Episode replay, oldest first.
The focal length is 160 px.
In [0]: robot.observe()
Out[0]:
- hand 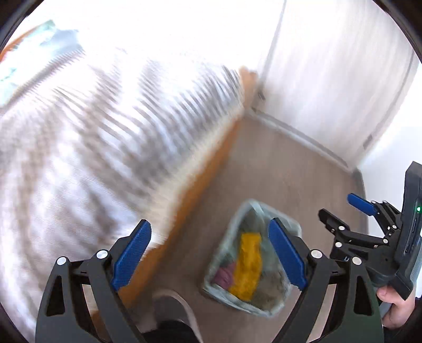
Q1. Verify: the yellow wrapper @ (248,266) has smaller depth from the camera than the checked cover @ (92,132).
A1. no

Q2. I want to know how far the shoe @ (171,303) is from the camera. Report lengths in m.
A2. The camera is 0.357 metres from the shoe @ (171,303).

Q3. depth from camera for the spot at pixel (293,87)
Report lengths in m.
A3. 0.726 metres from the camera.

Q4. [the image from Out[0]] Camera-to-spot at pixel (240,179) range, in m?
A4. Around 0.682 metres.

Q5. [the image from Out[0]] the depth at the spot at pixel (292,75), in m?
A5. Close to 0.676 metres.

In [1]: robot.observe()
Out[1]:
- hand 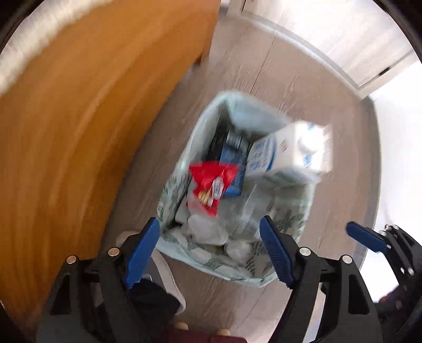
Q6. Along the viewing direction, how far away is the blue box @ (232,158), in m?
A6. 0.292 metres.

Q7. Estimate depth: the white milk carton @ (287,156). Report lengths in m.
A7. Estimated at 0.198 metres.

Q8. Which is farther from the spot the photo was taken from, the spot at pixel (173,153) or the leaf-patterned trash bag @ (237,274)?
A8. I think the spot at pixel (173,153).

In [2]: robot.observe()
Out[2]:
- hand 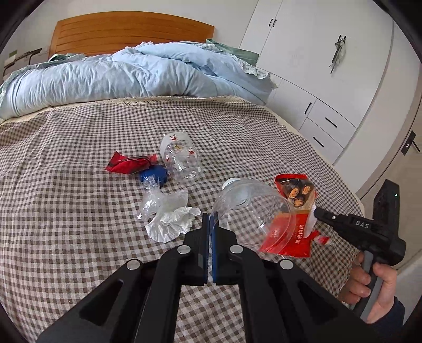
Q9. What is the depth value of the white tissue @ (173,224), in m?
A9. 0.228 metres.

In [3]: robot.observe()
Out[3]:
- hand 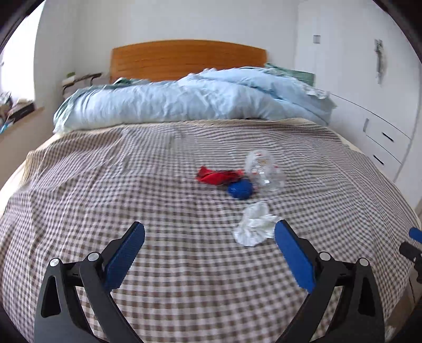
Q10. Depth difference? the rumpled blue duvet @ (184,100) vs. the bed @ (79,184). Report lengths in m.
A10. The rumpled blue duvet @ (184,100) is 0.301 metres farther back.

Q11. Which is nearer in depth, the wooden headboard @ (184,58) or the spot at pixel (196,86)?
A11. The spot at pixel (196,86) is closest.

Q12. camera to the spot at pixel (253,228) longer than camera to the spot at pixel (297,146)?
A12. no

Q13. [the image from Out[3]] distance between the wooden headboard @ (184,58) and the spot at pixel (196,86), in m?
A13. Straight line: 1.030 metres.

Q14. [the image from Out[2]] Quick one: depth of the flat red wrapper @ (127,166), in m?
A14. Close to 0.257 metres.

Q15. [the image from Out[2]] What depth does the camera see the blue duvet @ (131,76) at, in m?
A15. Looks like 0.440 metres.

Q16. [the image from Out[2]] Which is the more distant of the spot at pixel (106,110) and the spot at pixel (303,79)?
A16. The spot at pixel (303,79).

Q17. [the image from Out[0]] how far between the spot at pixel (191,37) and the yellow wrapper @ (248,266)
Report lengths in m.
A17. It comes to 1.216 metres.

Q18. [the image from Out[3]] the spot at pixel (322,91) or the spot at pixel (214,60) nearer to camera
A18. The closer one is the spot at pixel (322,91).

